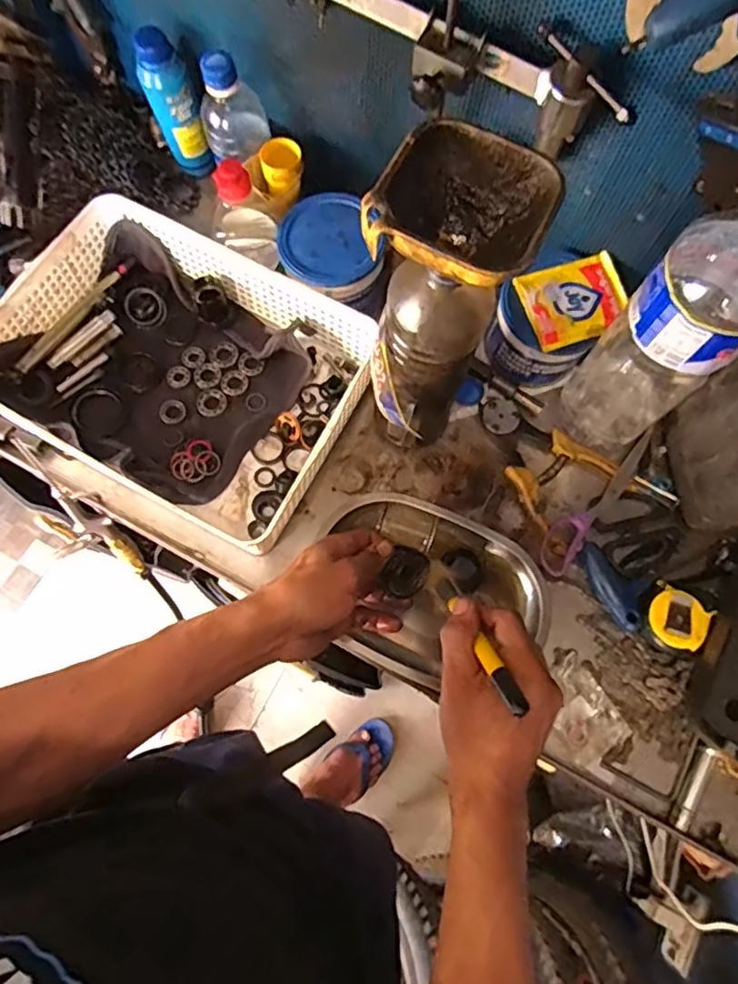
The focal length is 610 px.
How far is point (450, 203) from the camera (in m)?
0.33
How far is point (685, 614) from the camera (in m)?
0.55
